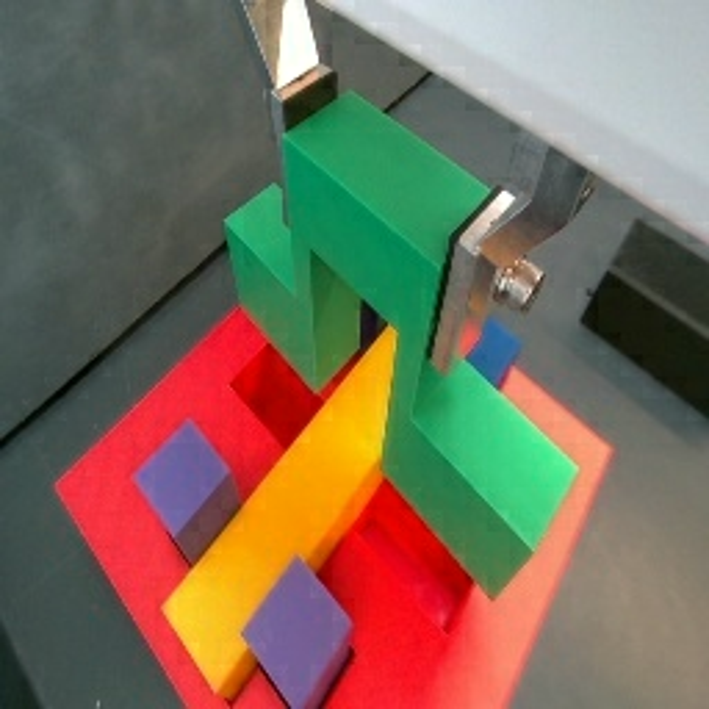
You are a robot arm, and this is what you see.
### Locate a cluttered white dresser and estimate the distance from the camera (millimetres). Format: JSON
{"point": null, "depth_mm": null}

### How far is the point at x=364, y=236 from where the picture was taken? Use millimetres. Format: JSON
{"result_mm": 131}

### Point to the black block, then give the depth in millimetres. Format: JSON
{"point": [652, 306], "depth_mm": 322}

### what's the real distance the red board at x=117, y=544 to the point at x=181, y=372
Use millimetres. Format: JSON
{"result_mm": 84}

